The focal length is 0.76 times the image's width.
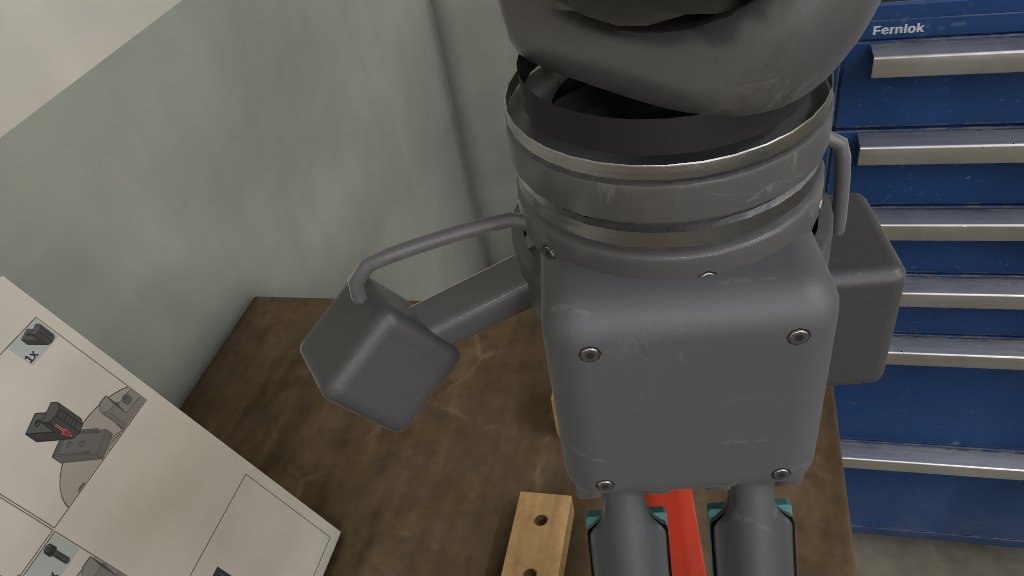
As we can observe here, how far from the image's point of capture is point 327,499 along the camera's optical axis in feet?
2.135

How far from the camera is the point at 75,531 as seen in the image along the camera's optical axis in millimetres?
469

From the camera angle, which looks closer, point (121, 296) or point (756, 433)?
point (756, 433)

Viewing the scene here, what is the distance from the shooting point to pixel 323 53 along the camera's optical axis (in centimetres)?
102.8

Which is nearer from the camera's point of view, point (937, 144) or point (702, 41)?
point (702, 41)

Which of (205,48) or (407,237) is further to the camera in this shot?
(407,237)

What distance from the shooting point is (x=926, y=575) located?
1.334 m

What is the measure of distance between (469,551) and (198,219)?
43.5cm

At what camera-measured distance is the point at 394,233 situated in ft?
4.158

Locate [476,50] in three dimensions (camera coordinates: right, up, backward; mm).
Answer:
(-66, 438, -1448)

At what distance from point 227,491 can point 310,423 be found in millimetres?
166

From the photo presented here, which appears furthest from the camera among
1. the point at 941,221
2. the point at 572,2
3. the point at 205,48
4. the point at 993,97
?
the point at 941,221

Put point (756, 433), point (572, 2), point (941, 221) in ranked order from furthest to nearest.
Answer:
point (941, 221) > point (756, 433) > point (572, 2)

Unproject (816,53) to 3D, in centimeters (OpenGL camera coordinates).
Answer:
(4.6, 3.5, -11.7)

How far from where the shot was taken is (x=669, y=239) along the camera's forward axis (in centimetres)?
14.1

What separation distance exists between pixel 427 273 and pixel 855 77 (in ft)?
2.593

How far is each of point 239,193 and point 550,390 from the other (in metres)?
0.412

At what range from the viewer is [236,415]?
741mm

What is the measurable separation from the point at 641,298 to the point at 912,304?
1003mm

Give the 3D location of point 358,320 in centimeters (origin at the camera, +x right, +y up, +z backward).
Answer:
(-3.2, -0.7, -16.6)

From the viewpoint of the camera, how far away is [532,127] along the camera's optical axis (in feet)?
0.505

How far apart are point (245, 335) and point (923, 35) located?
783 millimetres

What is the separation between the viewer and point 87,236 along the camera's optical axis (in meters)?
0.649
